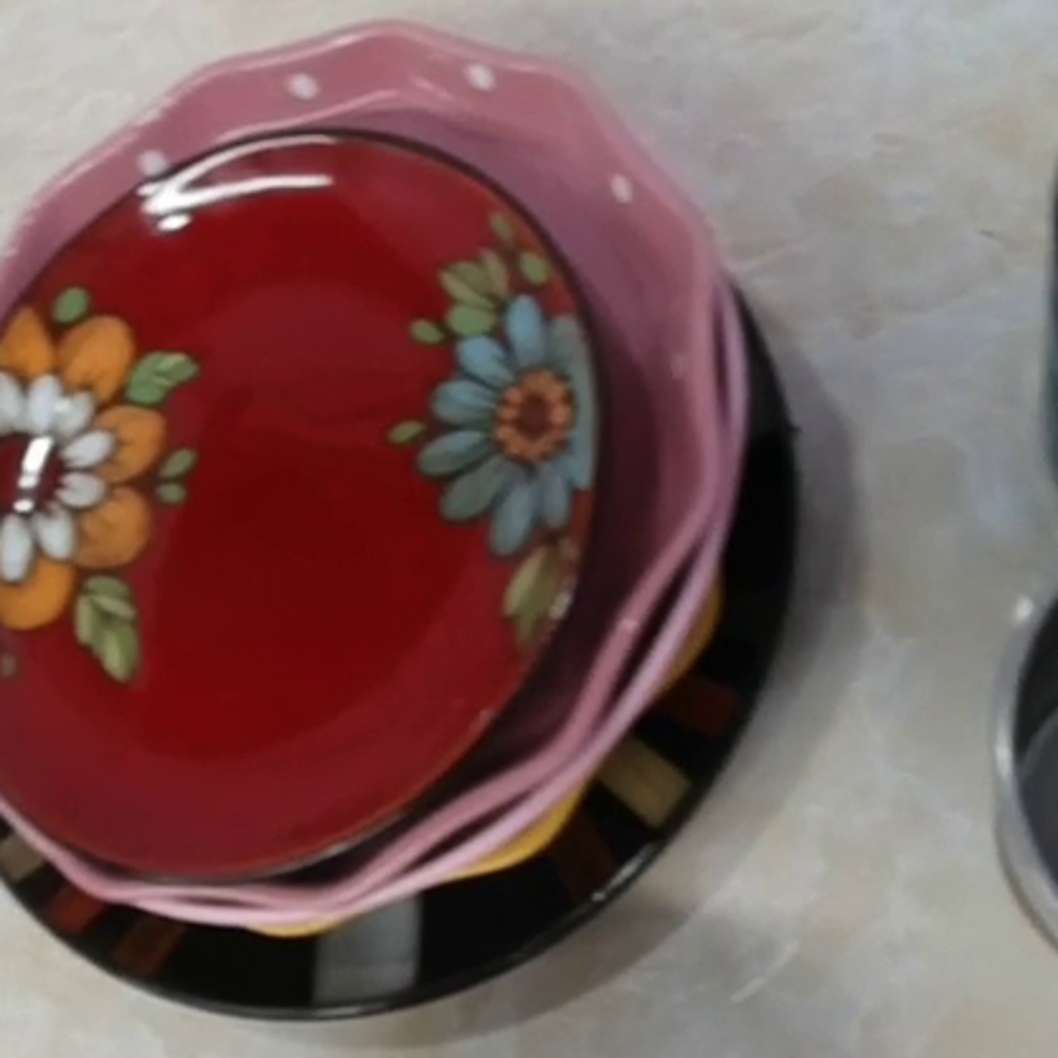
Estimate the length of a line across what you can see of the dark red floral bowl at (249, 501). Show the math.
Real span: about 15.5 cm
Edges: (188, 876), (312, 130)
Apparent span = sqrt((312 - 188)^2 + (876 - 130)^2) = 756 px
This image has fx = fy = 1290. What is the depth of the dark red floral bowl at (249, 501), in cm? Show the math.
Distance from the camera = focal length * real span / apparent span = 1290 * 15.5 / 756 = 26.4 cm
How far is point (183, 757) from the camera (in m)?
0.249
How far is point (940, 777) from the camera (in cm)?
24.9
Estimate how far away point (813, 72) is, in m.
0.322
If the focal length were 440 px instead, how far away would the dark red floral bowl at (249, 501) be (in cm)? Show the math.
Distance from the camera = focal length * real span / apparent span = 440 * 15.5 / 756 = 9.0 cm
